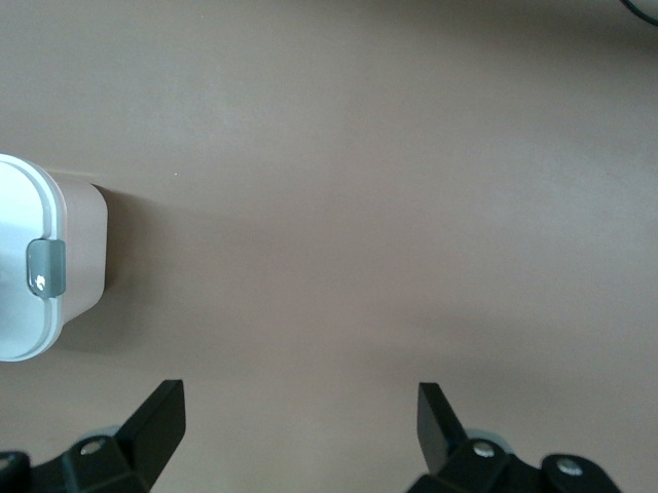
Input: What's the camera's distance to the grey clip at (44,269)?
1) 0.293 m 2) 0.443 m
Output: 2
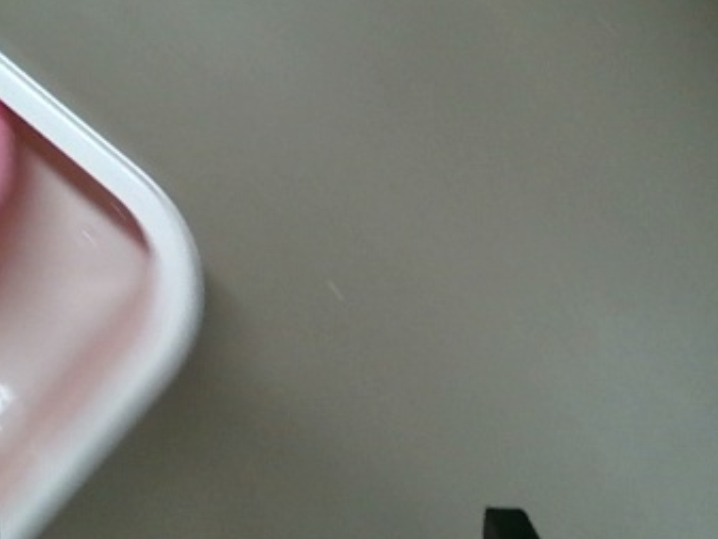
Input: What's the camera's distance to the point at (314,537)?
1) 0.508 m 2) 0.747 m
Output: 1
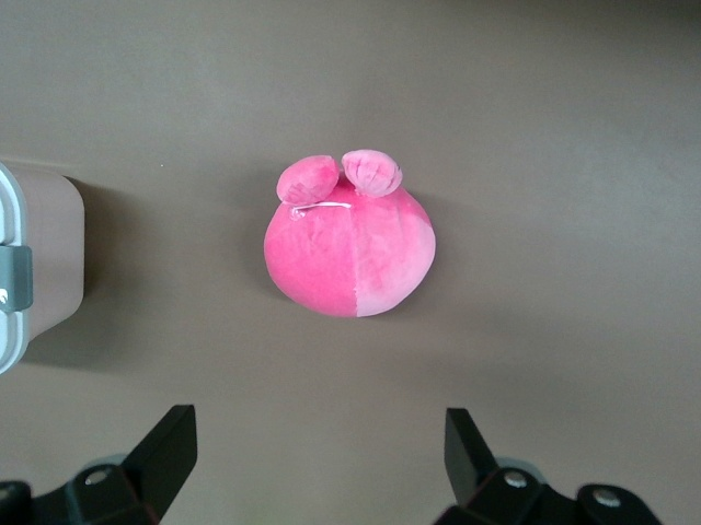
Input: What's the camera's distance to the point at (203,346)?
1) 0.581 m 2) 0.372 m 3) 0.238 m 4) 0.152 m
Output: 1
